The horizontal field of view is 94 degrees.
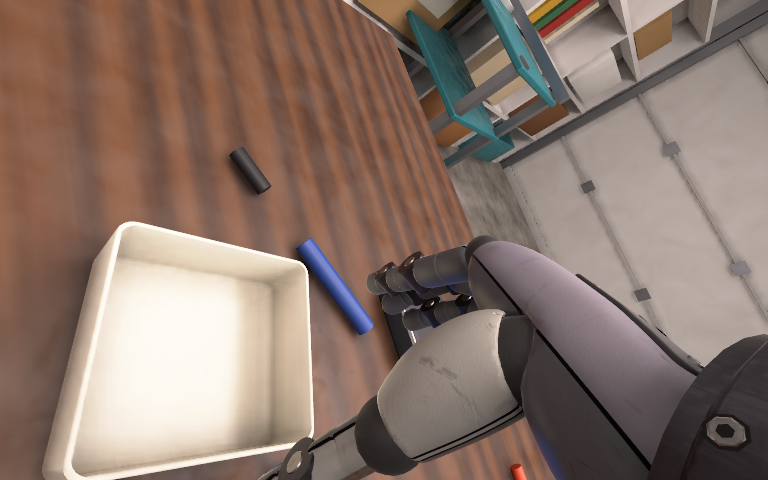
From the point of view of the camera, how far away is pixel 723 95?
2.943 m

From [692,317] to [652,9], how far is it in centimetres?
244.8

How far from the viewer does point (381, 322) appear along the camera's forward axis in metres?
0.413

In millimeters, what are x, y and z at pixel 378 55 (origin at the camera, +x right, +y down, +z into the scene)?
(-11, -364, 714)

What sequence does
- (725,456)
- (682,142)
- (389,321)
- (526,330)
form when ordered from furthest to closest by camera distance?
(682,142) → (389,321) → (526,330) → (725,456)

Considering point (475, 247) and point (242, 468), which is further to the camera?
point (242, 468)

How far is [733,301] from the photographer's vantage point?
2.928 meters

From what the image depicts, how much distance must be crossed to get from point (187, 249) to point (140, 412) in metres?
0.102

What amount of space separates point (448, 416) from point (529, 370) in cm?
2.0

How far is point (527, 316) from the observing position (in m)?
0.082

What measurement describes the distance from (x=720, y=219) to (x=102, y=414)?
402.6cm

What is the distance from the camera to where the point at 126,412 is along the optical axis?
8.42 inches

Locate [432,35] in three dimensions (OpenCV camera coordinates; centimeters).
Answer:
(23.2, -97.8, 173.1)

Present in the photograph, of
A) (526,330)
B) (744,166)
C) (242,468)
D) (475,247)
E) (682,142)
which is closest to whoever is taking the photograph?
(526,330)

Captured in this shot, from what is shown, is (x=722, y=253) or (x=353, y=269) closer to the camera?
(x=353, y=269)

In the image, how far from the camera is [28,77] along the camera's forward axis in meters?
0.250

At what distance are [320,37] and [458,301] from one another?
0.552m

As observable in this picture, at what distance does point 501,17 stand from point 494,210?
199.6 cm

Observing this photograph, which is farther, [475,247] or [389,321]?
[389,321]

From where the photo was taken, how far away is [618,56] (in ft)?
10.264

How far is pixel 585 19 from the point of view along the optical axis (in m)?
2.501

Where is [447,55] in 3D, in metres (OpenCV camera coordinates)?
(0.314, -0.911, 1.788)

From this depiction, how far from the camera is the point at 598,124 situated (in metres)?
3.490
